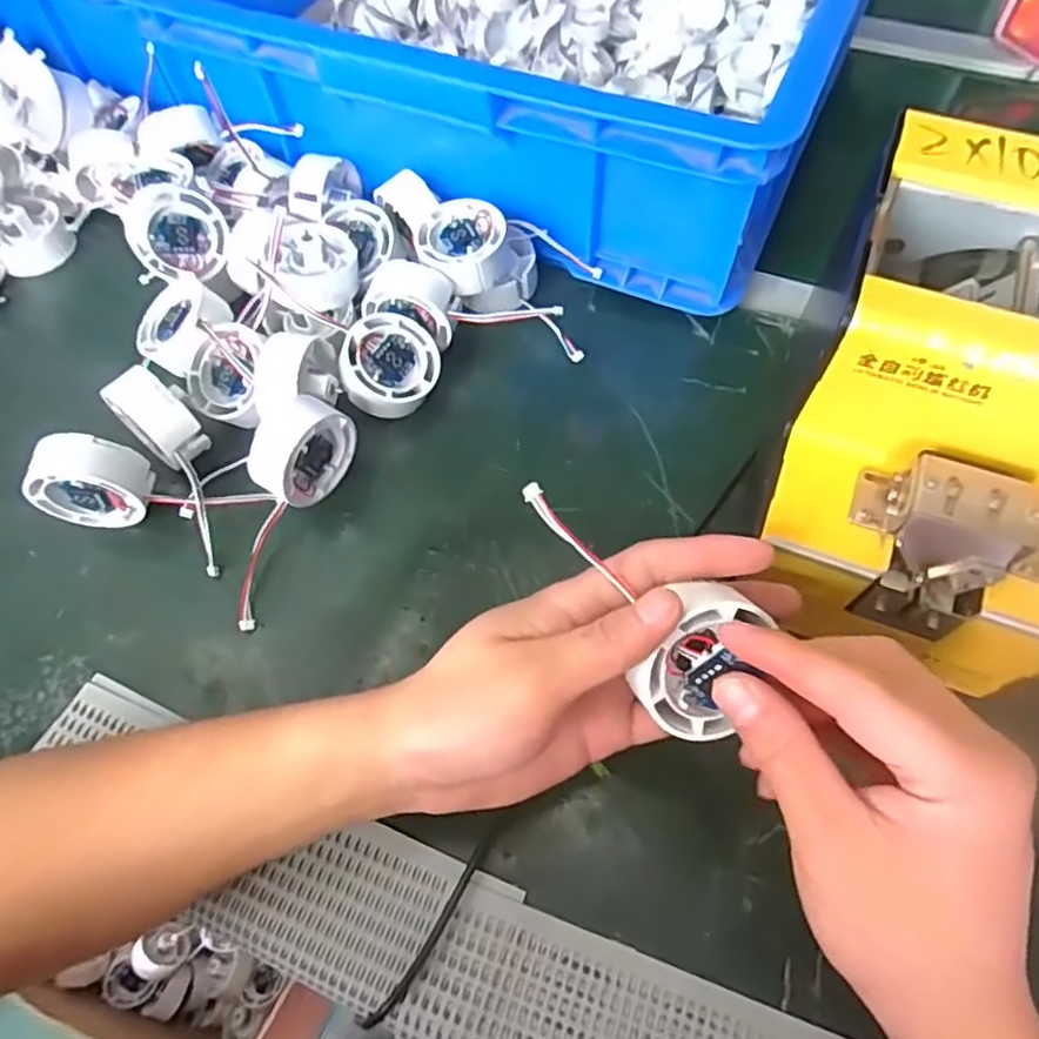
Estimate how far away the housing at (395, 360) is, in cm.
40.2
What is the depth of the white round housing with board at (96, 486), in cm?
36.1
